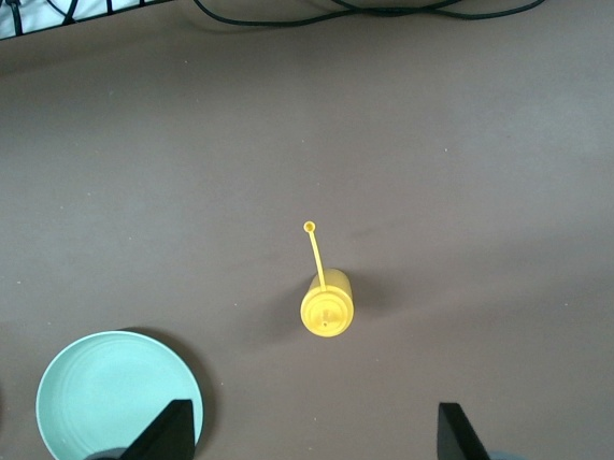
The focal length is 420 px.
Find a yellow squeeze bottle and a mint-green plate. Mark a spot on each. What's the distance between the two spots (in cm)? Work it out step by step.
Yellow squeeze bottle: pixel (328, 301), depth: about 36.4 cm
Mint-green plate: pixel (109, 384), depth: about 51.6 cm
Gap in the image plane: about 30.5 cm
Depth gap = 51.6 - 36.4 = 15.2 cm
Distance = sqrt(gap in the image plane^2 + depth gap^2) = sqrt(30.5^2 + 15.2^2) = 34.1 cm
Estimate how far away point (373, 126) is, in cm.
50.0
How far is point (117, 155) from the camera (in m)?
0.50
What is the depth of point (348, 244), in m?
0.51
